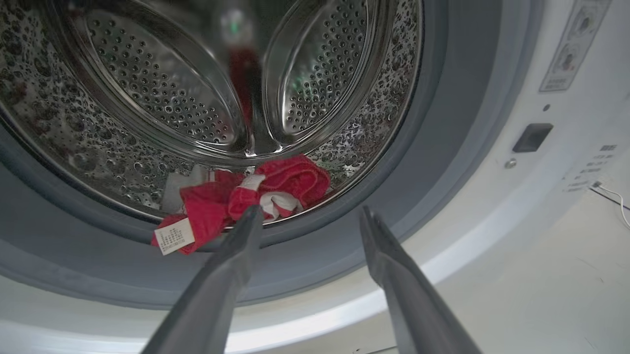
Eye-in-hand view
the spot at (582, 130) distance from viewpoint - 12.6 centimeters
the clothes at (246, 197) to the spot at (573, 153) dist - 23.8 centimeters
straight-line distance the spot at (487, 261) to the spot at (403, 215) - 9.6 centimeters
the clothes at (246, 197) observed depth - 22.4 centimeters
the spot at (63, 315) z distance from camera - 13.6 centimeters
the spot at (319, 263) minus the spot at (573, 153) depth - 6.3 centimeters
the spot at (403, 215) depth value - 16.5 centimeters
distance camera to the spot at (487, 261) - 19.3 centimeters
